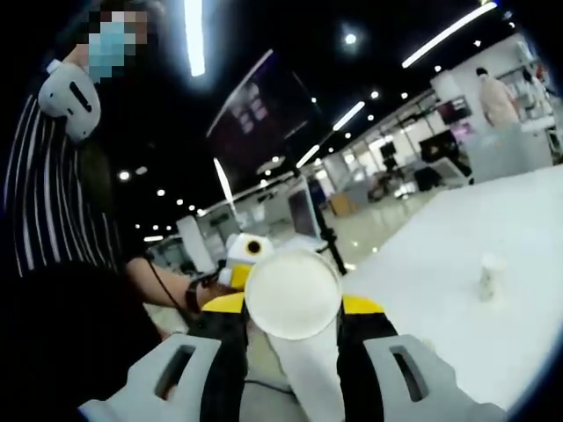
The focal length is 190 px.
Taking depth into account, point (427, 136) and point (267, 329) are 592 cm apart.
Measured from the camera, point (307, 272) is 10 cm away.
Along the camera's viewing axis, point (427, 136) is 393 cm out.
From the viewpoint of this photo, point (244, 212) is 574 cm away.
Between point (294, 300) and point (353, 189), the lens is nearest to point (294, 300).
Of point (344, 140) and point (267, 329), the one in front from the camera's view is point (267, 329).
